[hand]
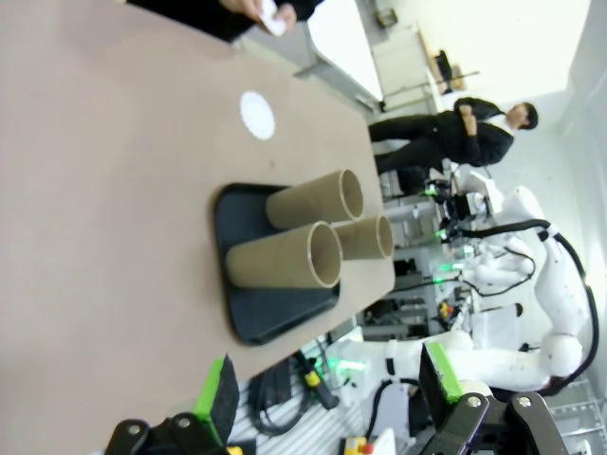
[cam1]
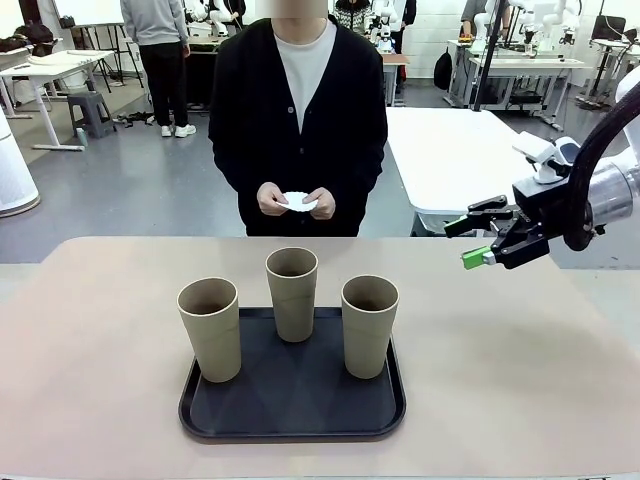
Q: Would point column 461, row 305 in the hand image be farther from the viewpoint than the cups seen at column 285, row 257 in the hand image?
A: yes
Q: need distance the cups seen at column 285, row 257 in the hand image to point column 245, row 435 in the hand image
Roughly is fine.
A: ~478mm
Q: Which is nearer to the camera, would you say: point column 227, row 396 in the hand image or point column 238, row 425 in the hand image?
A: Pretty sure it's point column 227, row 396 in the hand image.
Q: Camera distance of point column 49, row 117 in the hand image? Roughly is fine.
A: Point column 49, row 117 in the hand image sits about 301mm away.
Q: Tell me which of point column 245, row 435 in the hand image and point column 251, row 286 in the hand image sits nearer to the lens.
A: The nearer one is point column 251, row 286 in the hand image.
